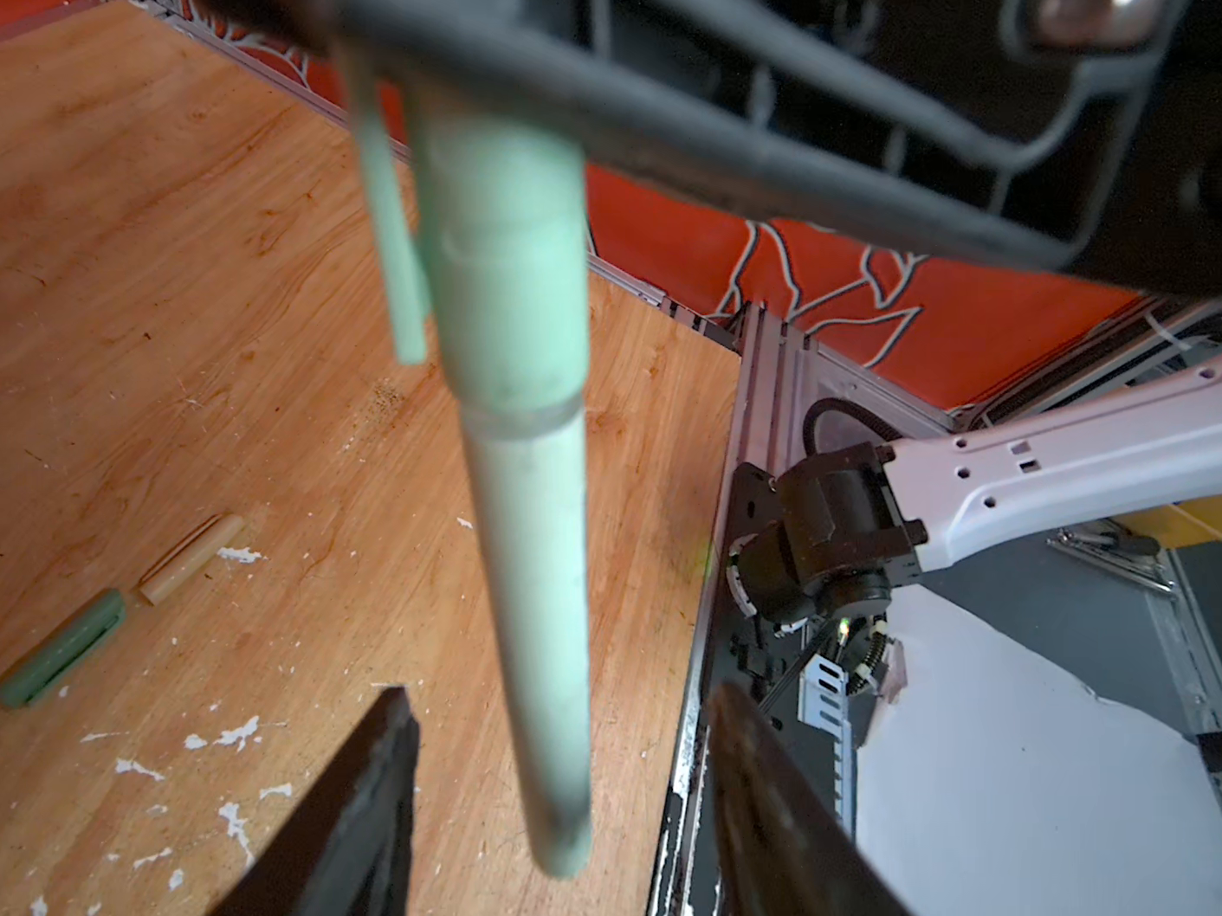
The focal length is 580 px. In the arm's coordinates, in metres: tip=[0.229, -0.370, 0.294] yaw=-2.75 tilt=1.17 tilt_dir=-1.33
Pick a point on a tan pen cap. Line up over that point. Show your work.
Tan pen cap: pixel (191, 557)
Spot straight below the gripper: (375, 829)
Gap right in the picture ≈ -0.123 m
Gap up in the picture ≈ 0.113 m
Picture right, in the arm's axes = (cos(yaw), sin(yaw)) = (cos(-2.75), sin(-2.75)) = (-0.924, -0.382)
Picture up, in the arm's axes = (-sin(yaw), cos(yaw)) = (0.382, -0.924)
Move = gap right × picture right + gap up × picture up = -0.123 × (-0.924, -0.382) + 0.113 × (0.382, -0.924) = (0.157, -0.057) m
New position = tip + move = (0.229, -0.370) + (0.157, -0.057) = (0.386, -0.427) m
Distance to move = √(0.157² + (-0.057)²) = 0.167 m
Lined up to begin with (within 0.02 m)? 0.167 ≥ 0.02, so no
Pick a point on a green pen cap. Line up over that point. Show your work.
Green pen cap: pixel (63, 661)
Spot straight below the gripper: (375, 829)
Gap right in the picture ≈ -0.163 m
Gap up in the picture ≈ 0.060 m
Picture right, in the arm's axes = (cos(yaw), sin(yaw)) = (cos(-2.75), sin(-2.75)) = (-0.924, -0.382)
Picture up, in the arm's axes = (-sin(yaw), cos(yaw)) = (0.382, -0.924)
Move = gap right × picture right + gap up × picture up = -0.163 × (-0.924, -0.382) + 0.060 × (0.382, -0.924) = (0.174, 0.007) m
New position = tip + move = (0.229, -0.370) + (0.174, 0.007) = (0.403, -0.363) m
Distance to move = √(0.174² + 0.007²) = 0.174 m
Lined up to begin with (within 0.02 m)? 0.174 ≥ 0.02, so no
